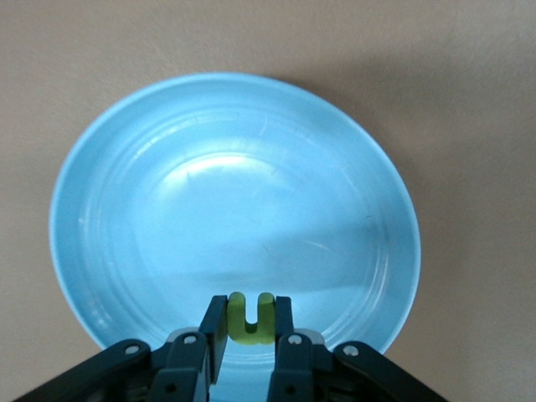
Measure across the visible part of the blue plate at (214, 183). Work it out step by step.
Actual size ≈ 18.6 cm
Edge pixels: (51, 208), (415, 214)
Apparent size = sqrt((415 - 51)^2 + (214 - 208)^2) = 364 px
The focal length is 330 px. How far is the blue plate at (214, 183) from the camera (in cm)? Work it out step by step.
Depth = focal length * actual size / apparent size = 330 * 18.6 / 364 = 16.9 cm
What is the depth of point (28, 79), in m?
0.18
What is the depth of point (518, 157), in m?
0.17
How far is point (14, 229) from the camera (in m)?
0.21
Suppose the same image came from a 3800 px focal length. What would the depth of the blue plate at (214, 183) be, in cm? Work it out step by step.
Depth = focal length * actual size / apparent size = 3800 * 18.6 / 364 = 194.2 cm
